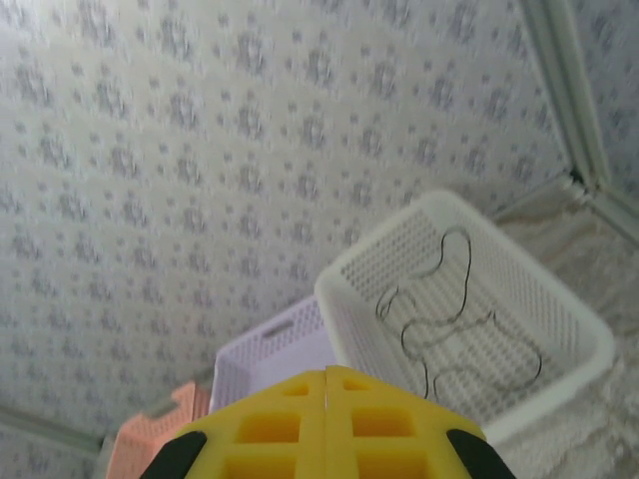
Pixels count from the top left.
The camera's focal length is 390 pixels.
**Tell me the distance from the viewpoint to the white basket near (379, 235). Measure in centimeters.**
62.7 centimeters.

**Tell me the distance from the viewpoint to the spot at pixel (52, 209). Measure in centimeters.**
56.9 centimeters.

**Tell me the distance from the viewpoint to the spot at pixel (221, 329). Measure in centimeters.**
77.1 centimeters.

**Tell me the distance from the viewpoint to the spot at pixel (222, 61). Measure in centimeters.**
47.6 centimeters.

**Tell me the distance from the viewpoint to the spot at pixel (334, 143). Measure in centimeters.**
55.9 centimeters.

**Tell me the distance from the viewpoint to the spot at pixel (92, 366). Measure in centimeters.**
79.5 centimeters.

